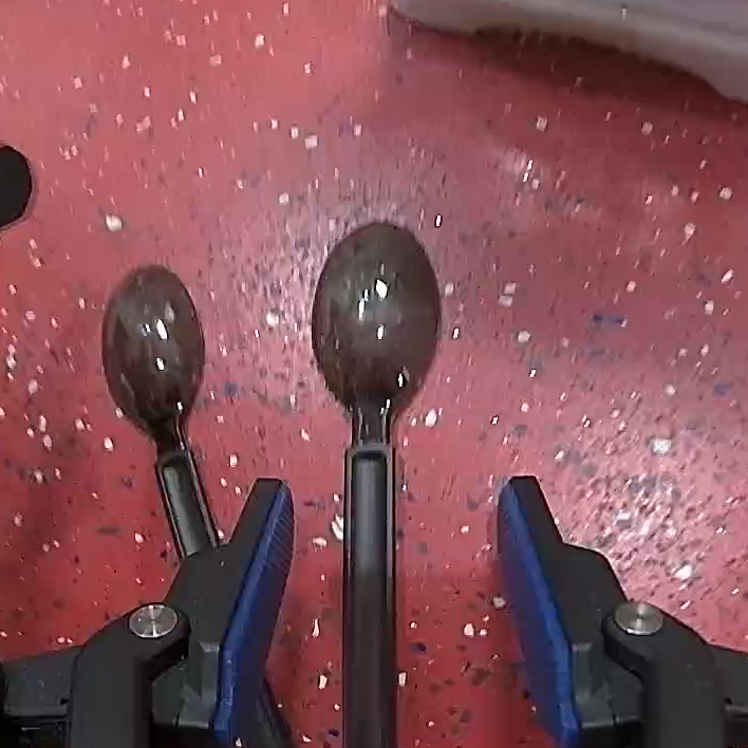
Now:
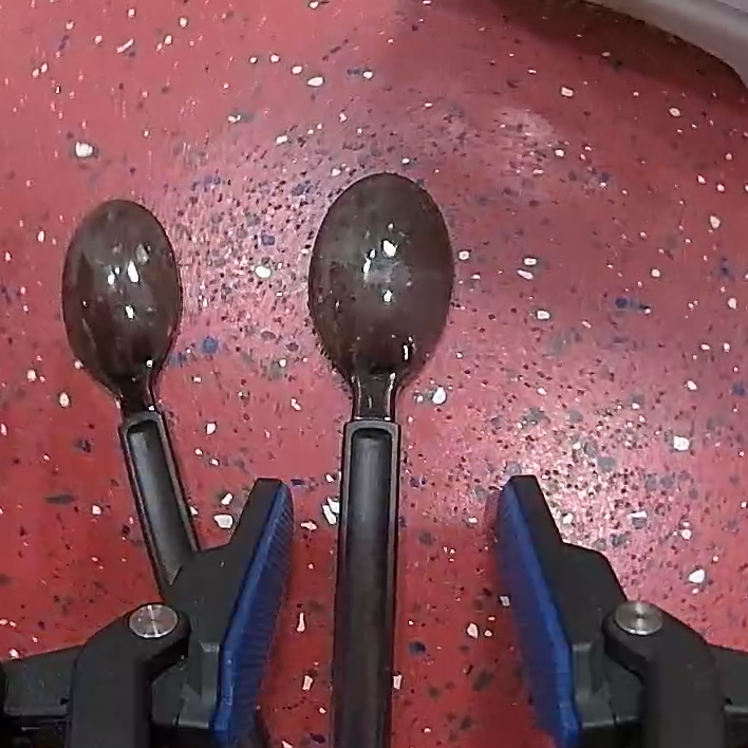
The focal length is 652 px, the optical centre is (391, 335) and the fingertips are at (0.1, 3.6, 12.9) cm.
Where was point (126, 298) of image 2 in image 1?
[156, 352]
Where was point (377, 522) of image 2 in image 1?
[376, 535]
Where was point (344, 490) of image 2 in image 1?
[348, 507]
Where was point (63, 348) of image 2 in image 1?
[106, 399]
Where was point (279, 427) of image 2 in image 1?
[291, 456]
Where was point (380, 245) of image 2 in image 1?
[373, 286]
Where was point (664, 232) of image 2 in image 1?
[638, 247]
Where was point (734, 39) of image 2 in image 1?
[696, 49]
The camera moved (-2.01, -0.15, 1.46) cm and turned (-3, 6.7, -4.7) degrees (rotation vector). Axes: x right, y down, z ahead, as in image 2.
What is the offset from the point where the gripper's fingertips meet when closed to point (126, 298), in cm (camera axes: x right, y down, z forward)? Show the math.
Match in image 1: (156, 352)
Lens distortion: noticeable, but triangulation still works here
Corrected for the turn = (156, 352) rotated by (3, -6.7, 4.7) degrees = (66, 294)
Disparity in x = 66 - 126 = -60 px
Pixels from centre = 66 - 391 = -325 px
Depth = (focal length · move right - pixels from centre · move ahead) / disparity = (652 · (-2.01) - (-325) · 1.46) / (-60) = (-1310.52 - (-474.5)) / (-60) = -836.02 / (-60) = 13.9 cm
Right of the camera ≈ -6.0 cm
Down from the camera ≈ -0.8 cm
Offset = (right, down, depth) - fingertips = (-6.0, -0.8, 13.9) - (0.1, 3.6, 12.9) = (-6.1, -4.4, 1.0) cm
Would closing now pinch that exact spot? no
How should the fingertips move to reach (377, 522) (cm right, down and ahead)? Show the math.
Match in image 1: (376, 535)
Lens distortion: small
Corrected for the turn = (376, 535) rotated by (3, -6.7, 4.7) degrees = (285, 495)
Disparity in x = 285 - 377 = -92 px
Pixels from centre = 285 - 391 = -106 px
Depth = (focal length · move right - pixels from centre · move ahead) / disparity = (652 · (-2.01) - (-106) · 1.46) / (-92) = (-1310.52 - (-154.76)) / (-92) = -1155.76 / (-92) = 12.6 cm
Right of the camera = (x - centre x) · depth / focal length = (377 - 391) · 12.6 / 652 = -0.3 cm
Down from the camera = (y - centre y) · depth / focal length = (522 - 335) · 12.6 / 652 = 3.6 cm
Offset = (right, down, depth) - fingertips = (-0.3, 3.6, 12.6) - (0.1, 3.6, 12.9) = (-0.4, 0.0, -0.3) cm
Would closing now pinch that exact spot? yes
